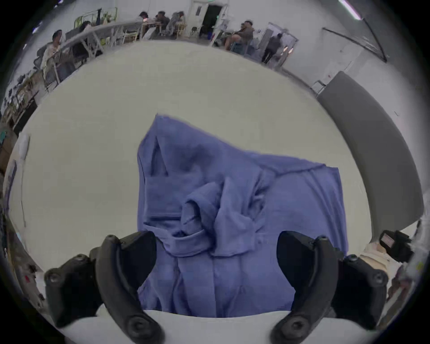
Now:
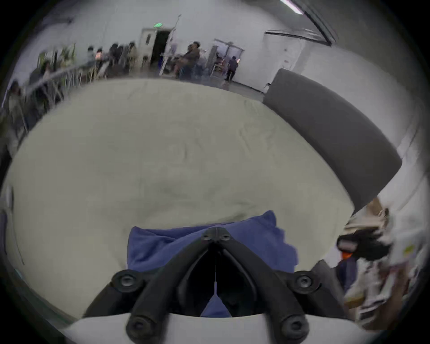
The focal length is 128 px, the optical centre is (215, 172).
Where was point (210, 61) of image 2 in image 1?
[263, 44]
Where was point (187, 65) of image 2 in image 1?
[239, 42]
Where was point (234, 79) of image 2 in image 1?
[284, 67]
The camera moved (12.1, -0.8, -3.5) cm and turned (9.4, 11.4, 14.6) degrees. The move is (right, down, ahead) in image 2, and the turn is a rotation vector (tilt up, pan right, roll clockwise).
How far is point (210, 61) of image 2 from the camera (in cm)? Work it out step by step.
Match in image 1: (263, 44)
Lens distortion: too large to triangulate
Depth ≈ 490.7 cm
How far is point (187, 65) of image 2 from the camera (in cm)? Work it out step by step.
Match in image 1: (239, 42)
Lens distortion: too large to triangulate
Depth ≈ 288.8 cm
